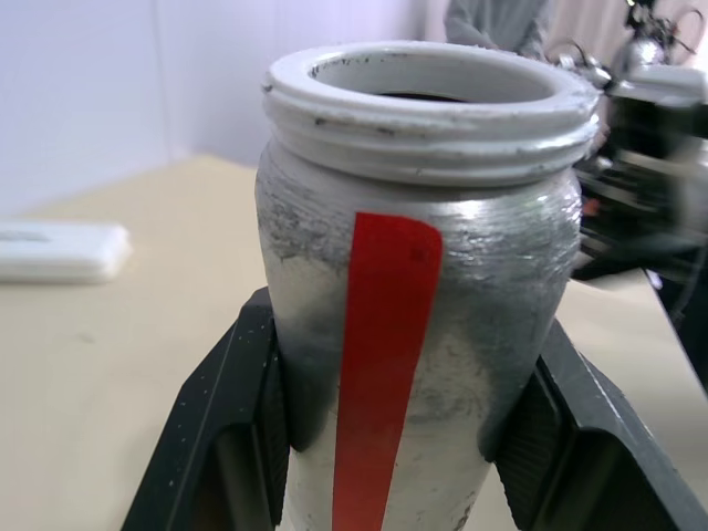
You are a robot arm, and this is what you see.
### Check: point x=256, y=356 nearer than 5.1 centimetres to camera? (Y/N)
N

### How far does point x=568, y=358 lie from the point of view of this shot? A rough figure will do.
7 centimetres

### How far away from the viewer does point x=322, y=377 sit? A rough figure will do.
6 centimetres

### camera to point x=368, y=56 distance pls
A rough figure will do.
7 centimetres

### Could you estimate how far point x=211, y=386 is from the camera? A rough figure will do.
6 centimetres

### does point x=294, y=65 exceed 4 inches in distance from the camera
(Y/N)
N

